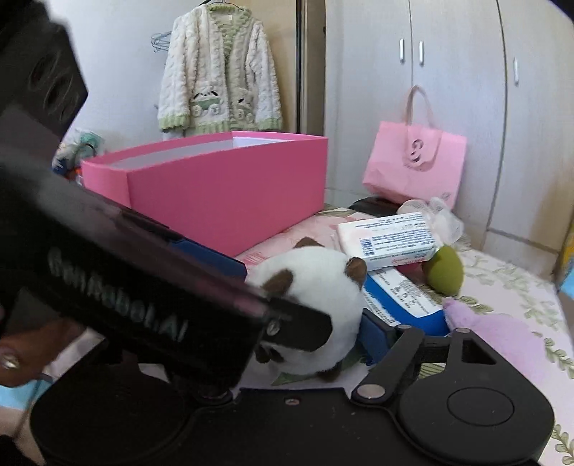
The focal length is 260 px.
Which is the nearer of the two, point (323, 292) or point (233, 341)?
point (233, 341)

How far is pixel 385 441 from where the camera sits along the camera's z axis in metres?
0.041

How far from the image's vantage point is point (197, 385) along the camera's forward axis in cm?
5.9

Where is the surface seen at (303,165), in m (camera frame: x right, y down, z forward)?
(0.016, -0.109, 0.321)

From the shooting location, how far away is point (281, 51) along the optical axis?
3.362 feet

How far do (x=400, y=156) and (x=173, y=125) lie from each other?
2.687ft

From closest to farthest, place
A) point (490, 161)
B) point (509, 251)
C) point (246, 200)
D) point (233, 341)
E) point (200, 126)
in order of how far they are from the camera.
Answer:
point (233, 341) → point (246, 200) → point (490, 161) → point (509, 251) → point (200, 126)

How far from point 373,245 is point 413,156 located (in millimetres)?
710

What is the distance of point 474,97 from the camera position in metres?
0.625

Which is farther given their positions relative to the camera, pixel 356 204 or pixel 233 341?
pixel 356 204

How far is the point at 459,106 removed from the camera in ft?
2.201

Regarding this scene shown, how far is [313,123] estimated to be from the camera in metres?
1.191

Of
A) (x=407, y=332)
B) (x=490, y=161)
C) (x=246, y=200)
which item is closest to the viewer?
(x=407, y=332)

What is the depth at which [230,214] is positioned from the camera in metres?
0.248

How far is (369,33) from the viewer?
2.351 ft

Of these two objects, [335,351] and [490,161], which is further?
[490,161]

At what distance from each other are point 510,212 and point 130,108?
6.191 feet

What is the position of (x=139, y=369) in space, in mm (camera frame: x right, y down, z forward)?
(-41, 31, 59)

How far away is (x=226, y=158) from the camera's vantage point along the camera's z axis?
8.68 inches

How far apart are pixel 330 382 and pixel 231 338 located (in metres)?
0.108

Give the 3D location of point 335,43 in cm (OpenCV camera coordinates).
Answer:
(17.5, -83.0, 80.4)

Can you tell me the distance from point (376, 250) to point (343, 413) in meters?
0.166

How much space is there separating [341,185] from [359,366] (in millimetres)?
985
